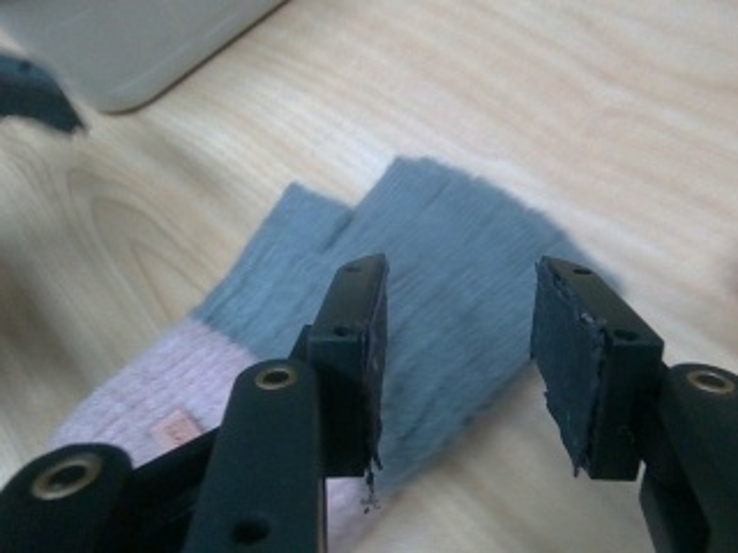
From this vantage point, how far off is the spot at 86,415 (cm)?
Roughly 13.8cm from the viewpoint.
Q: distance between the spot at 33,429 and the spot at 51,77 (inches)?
That's roughly 5.0in.
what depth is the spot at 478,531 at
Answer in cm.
About 14.5cm.
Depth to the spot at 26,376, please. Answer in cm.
I'd say 21.0cm.
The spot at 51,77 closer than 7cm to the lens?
no
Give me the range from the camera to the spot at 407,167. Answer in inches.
7.8in from the camera.
